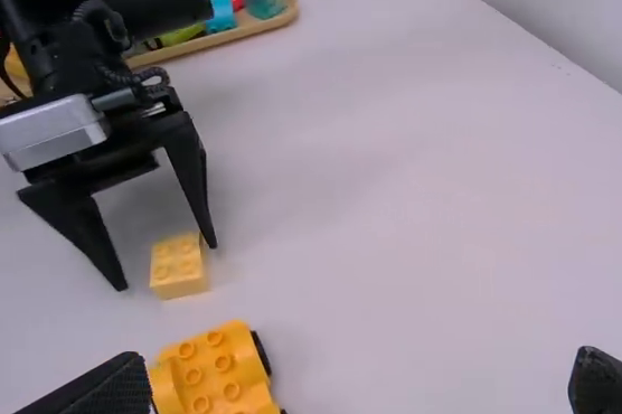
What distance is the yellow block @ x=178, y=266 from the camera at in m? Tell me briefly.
In camera coordinates, the yellow block @ x=178, y=266 has a depth of 0.274m.
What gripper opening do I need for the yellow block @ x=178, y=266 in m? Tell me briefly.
A gripper closing on the yellow block @ x=178, y=266 needs an opening of about 0.033m.
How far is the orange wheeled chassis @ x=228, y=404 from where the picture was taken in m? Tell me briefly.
The orange wheeled chassis @ x=228, y=404 appears at a camera distance of 0.225m.
